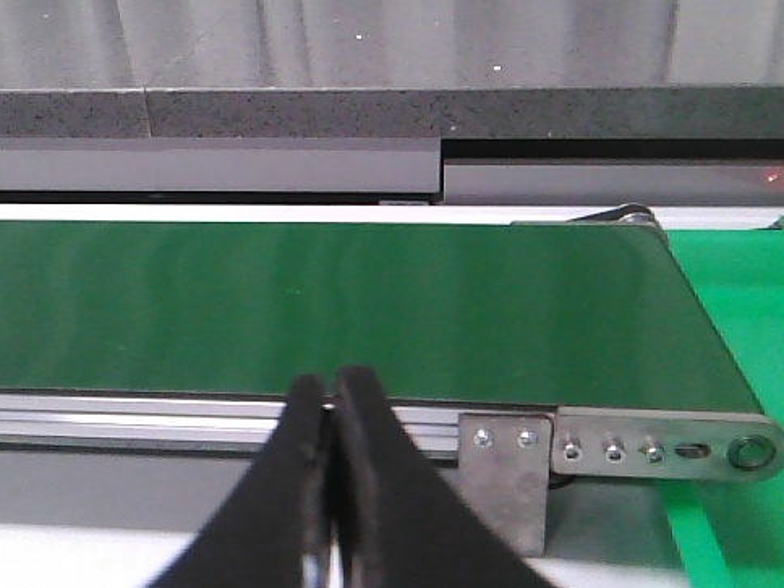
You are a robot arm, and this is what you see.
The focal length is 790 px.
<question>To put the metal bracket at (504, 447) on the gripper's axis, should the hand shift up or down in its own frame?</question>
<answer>down</answer>
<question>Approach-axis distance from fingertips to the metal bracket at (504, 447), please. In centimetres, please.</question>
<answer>14.3</answer>
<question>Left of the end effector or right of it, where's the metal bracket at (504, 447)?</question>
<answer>right</answer>
